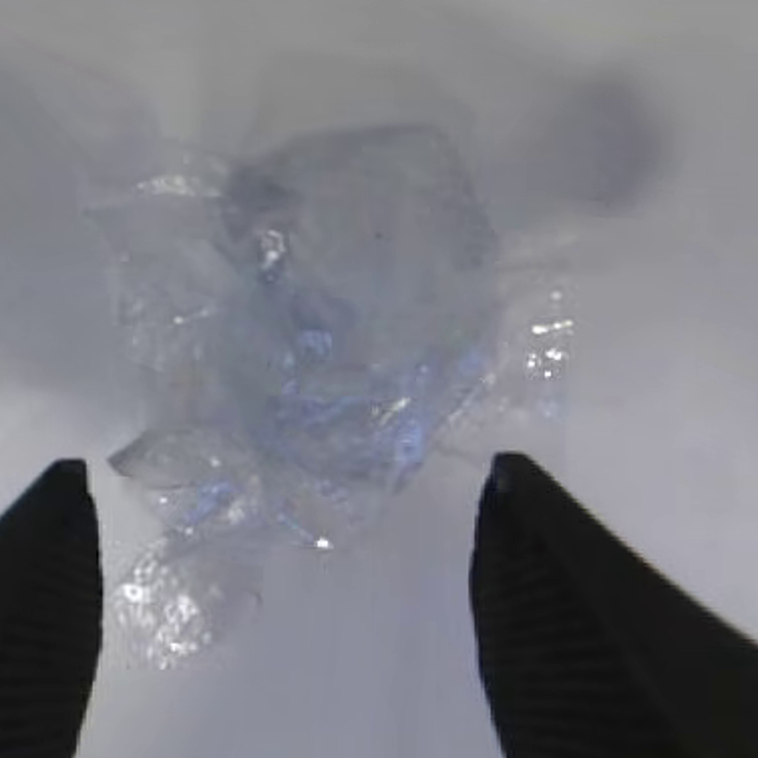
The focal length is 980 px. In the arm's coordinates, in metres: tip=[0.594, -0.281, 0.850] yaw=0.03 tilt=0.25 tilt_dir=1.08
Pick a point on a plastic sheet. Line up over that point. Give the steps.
Plastic sheet: at (310, 356)
Spot straight below the gripper: (239, 357)
Error right in the image ≈ 0.013 m
Error up in the image ≈ 0.000 m
Image right, in the arm's axes = (cos(yaw), sin(yaw)) = (cos(0.03), sin(0.03)) = (1.000, 0.030)
Image up, in the arm's axes = (-sin(yaw), cos(yaw)) = (-0.030, 1.000)
Move = error right · image right + error up · image up = 0.013 · (1.000, 0.030) + 0.000 · (-0.030, 1.000) = (0.013, 0.000) m
Target = tip + move = (0.594, -0.281) + (0.013, 0.000) = (0.607, -0.281) m
Length of the move = √(0.013² + 0.000²) = 0.013 m
Lined up before the move (within 0.02 m)? 0.013 < 0.02, so yes
